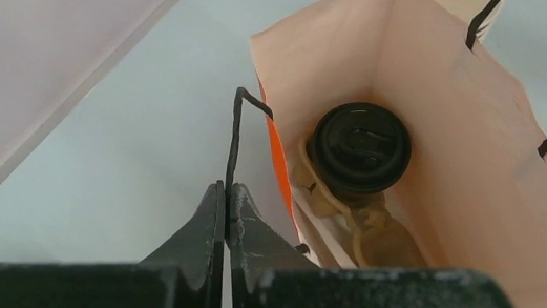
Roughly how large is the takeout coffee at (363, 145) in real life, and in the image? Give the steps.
Physical size ≈ 9.0 cm
Endpoints: (323, 180), (398, 117)
Apparent size = √((398 - 323)² + (180 - 117)²) = 98 px
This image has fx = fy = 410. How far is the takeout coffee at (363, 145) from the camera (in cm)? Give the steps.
Depth = focal length · physical size / apparent size = 410 · 9.0 / 98 = 37.7 cm
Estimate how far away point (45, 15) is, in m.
0.505
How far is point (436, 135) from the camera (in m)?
0.331
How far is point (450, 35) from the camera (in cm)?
25.4
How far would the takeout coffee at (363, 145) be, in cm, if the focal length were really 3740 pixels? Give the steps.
Depth = focal length · physical size / apparent size = 3740 · 9.0 / 98 = 343.5 cm
